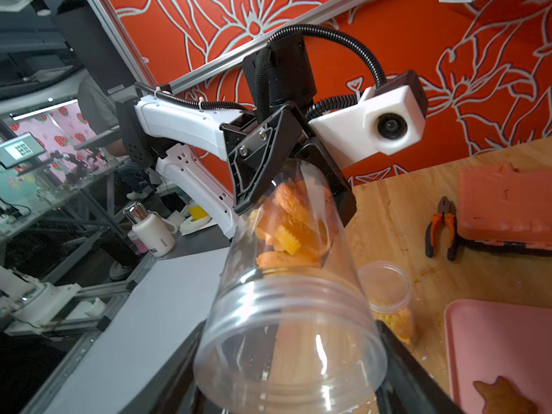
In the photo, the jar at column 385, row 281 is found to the right of the gripper.
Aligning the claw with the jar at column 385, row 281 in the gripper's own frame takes 120 mm to the right and 133 mm down.
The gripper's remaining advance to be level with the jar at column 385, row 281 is 166 mm.
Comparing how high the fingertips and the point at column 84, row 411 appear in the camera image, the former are higher.
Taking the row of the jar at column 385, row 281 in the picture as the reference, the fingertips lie below it.
